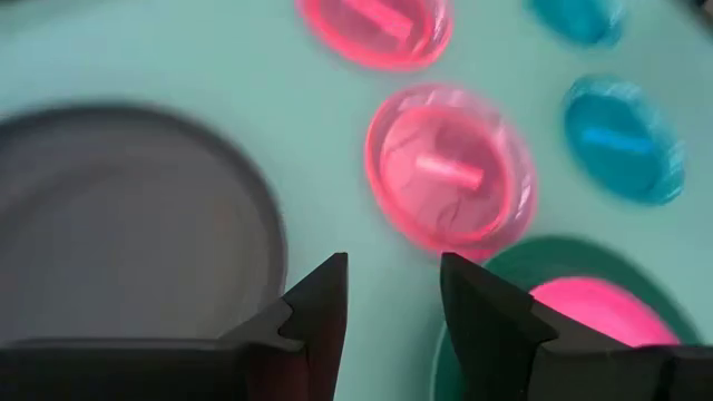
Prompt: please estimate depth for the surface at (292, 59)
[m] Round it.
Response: around 0.28 metres

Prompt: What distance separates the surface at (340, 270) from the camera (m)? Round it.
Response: around 0.09 metres

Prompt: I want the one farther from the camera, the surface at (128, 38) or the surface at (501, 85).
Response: the surface at (501, 85)

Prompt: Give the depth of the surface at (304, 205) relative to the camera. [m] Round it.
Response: around 0.24 metres

